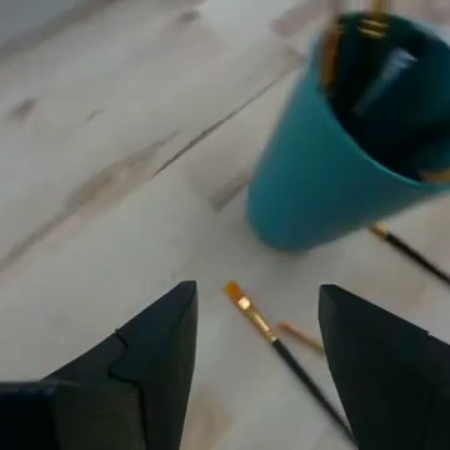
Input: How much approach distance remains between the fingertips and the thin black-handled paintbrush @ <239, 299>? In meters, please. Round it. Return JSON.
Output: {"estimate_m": 0.11}
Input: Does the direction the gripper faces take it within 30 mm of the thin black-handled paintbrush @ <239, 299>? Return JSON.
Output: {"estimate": false}
